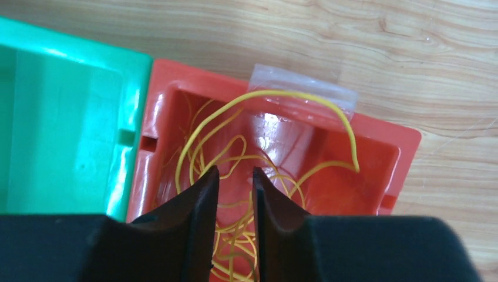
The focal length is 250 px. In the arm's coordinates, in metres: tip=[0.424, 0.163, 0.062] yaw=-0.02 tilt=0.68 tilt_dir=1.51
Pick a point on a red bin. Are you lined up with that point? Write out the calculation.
Red bin: pixel (406, 150)
Where the gripper would land if lowered vertically: (236, 156)
Error right in the image ≈ 0.076 m
Error up in the image ≈ 0.022 m
Image right, in the arm's axes = (cos(yaw), sin(yaw)) = (cos(-0.02), sin(-0.02)) = (1.000, -0.020)
Image up, in the arm's axes = (-sin(yaw), cos(yaw)) = (0.020, 1.000)
Move = error right * image right + error up * image up = 0.076 * (1.000, -0.020) + 0.022 * (0.020, 1.000) = (0.076, 0.020) m
Goal = tip + move = (0.424, 0.163) + (0.076, 0.020) = (0.500, 0.183) m
Length of the move = sqrt(0.076^2 + 0.020^2) = 0.079 m
Lined up (within 0.02 m)? 0.079 >= 0.02, so no
